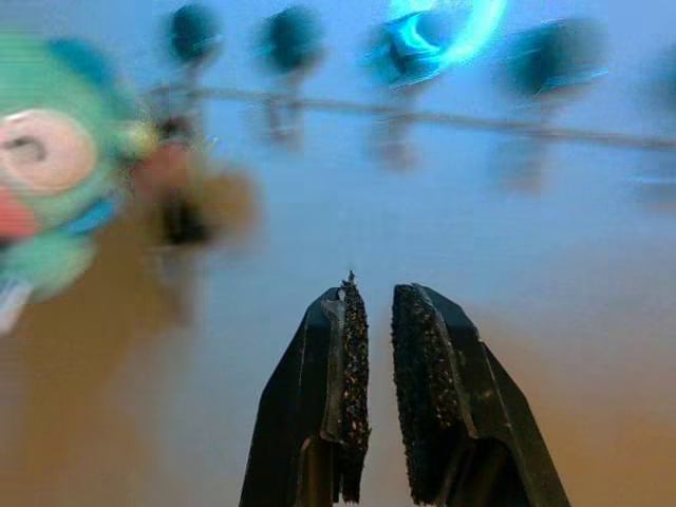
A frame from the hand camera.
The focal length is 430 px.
the spot at (301,134) depth from viewpoint (inches):
6.8
the spot at (361,392) depth from viewpoint (inches):
3.1
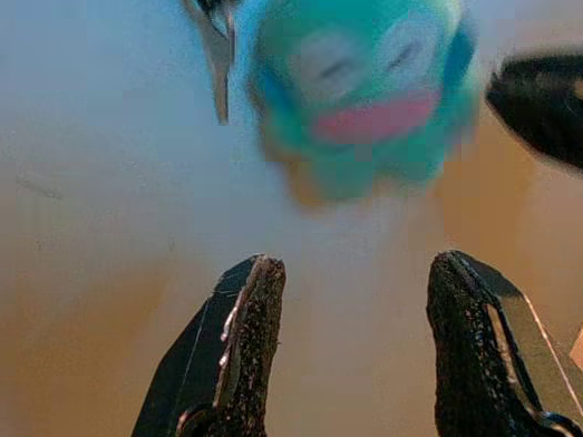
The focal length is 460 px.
the spot at (272,105) depth from viewpoint (inches):
6.7
the spot at (226,126) depth from viewpoint (inches):
6.8
